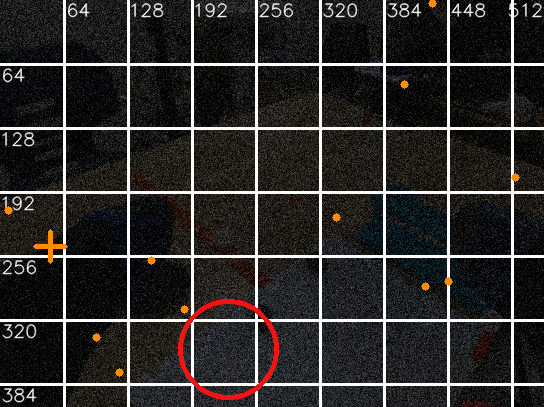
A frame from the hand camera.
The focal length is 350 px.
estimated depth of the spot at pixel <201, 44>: 2316 millimeters.
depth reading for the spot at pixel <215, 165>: 611 millimeters.
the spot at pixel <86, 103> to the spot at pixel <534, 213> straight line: 1142 millimeters.
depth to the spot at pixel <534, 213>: 518 millimeters.
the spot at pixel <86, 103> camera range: 1047 millimeters.
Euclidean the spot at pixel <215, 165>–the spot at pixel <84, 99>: 675 millimeters.
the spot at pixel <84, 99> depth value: 1037 millimeters.
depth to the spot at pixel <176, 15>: 2431 millimeters.
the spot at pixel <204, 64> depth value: 2387 millimeters.
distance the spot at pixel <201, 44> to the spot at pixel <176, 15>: 343 millimeters.
